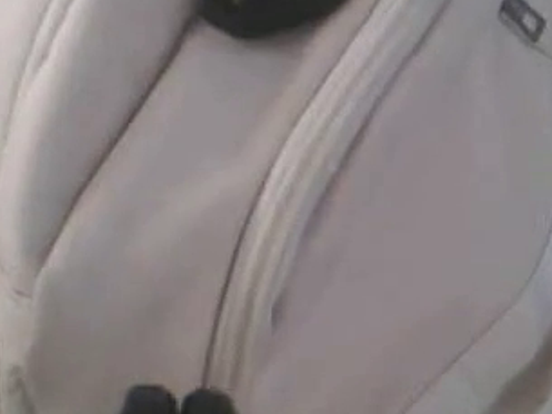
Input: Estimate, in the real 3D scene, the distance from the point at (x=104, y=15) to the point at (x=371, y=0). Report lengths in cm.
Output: 6.4
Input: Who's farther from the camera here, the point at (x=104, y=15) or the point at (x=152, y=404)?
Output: point at (x=104, y=15)
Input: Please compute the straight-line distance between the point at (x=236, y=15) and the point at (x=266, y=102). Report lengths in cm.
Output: 2.1
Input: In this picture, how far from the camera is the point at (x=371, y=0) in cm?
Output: 21.7
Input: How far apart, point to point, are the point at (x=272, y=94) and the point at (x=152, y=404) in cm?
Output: 11.6
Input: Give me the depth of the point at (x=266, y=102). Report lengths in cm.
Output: 21.0
